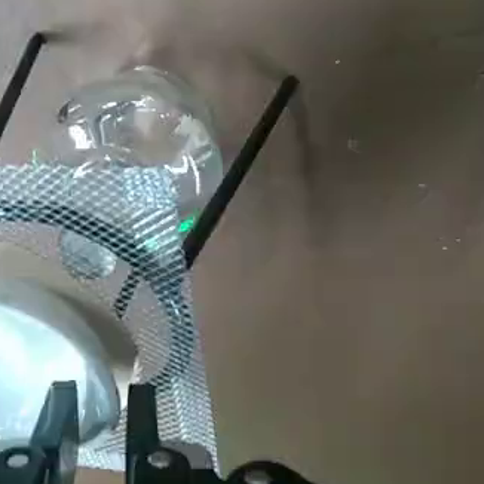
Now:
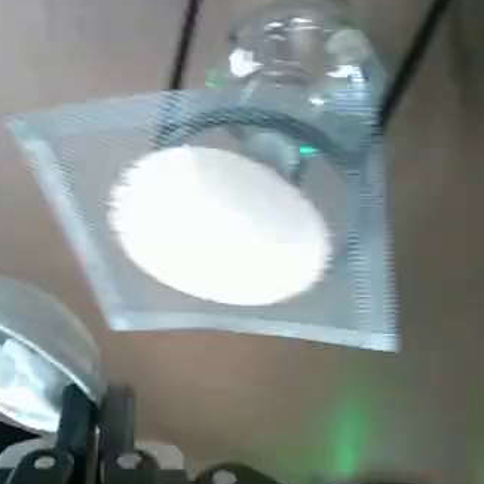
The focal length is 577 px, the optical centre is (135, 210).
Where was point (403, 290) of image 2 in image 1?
[255, 397]
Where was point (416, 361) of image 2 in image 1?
hidden
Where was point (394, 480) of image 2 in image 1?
out of view
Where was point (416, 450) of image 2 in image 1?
out of view
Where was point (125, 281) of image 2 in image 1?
out of view
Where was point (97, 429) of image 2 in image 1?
on the gripper
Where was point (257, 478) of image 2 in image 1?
on the gripper
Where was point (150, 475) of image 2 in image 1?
on the gripper
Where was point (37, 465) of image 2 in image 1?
on the gripper
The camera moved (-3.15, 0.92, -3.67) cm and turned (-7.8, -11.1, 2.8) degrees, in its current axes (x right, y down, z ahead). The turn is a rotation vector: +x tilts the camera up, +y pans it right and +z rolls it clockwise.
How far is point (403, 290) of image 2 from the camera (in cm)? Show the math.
In image 1: (255, 397)
Lens distortion: small
With the camera's turn undone = (255, 397) rotated by (7.8, 11.1, -2.8) degrees = (379, 313)
Shift in x = 379 − 403 = -24 px
Pixels from centre = 379 − 135 = 244 px
Depth = (focal length × move right − pixels from centre × move ahead) / shift = (577 × (-3.15) − 244 × (-3.67)) / (-24) = (-1817.55 − (-895.48)) / (-24) = -922.07 / (-24) = 38.4 cm
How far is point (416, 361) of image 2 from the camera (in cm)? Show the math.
In image 1: hidden, so can't triangulate
Depth by eye ≈ 42.4 cm
